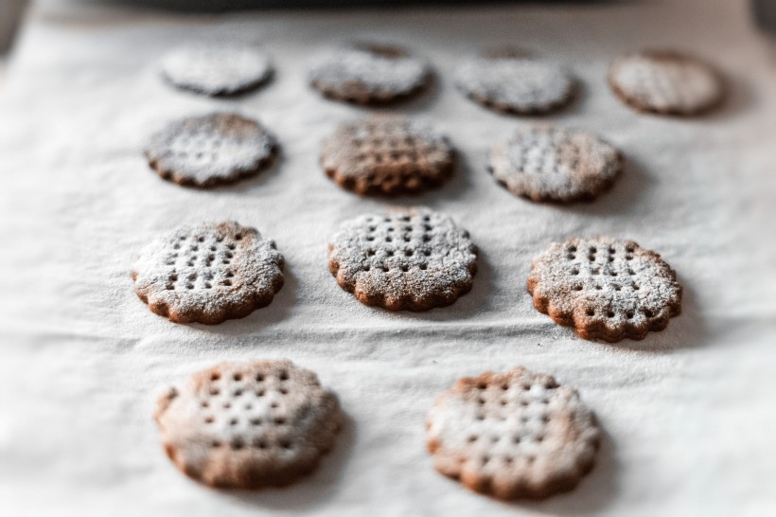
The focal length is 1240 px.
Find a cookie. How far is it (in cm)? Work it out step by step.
Position in the image: (248, 424)
Opposite edges: (159, 430), (341, 417)
Size in the image = sqrt((341 - 159)^2 + (430 - 417)^2) = 182 px
True size ≈ 6.0 cm
Depth = focal length * true size / size in the image = 1240 * 6.0 / 182 = 40.9 cm
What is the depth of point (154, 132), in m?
0.535
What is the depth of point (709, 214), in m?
0.507
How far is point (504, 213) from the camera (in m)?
0.502
